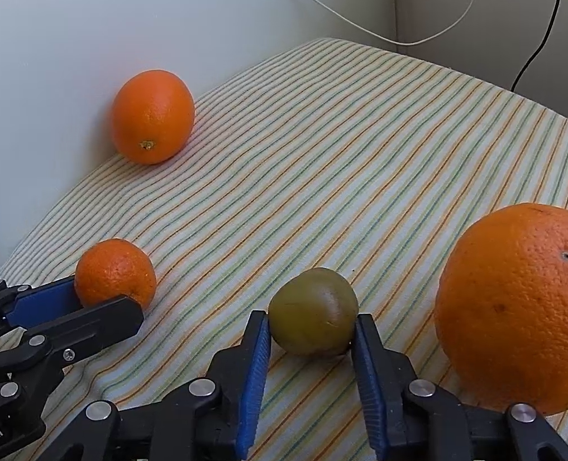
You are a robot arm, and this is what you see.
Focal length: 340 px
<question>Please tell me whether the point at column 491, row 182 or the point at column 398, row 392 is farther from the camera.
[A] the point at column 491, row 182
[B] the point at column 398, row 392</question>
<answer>A</answer>
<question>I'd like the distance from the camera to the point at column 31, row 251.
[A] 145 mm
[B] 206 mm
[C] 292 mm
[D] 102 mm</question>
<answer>B</answer>
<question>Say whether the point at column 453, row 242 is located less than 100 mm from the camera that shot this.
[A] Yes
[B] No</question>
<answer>B</answer>
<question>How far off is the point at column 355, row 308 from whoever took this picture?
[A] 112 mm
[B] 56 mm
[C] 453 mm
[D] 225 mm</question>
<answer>A</answer>
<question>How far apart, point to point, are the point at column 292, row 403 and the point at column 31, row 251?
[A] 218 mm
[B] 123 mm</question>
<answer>A</answer>
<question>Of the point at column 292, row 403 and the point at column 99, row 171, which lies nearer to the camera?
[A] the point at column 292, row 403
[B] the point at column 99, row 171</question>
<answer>A</answer>
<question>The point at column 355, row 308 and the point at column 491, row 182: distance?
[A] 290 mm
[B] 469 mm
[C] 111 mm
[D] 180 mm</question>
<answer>C</answer>
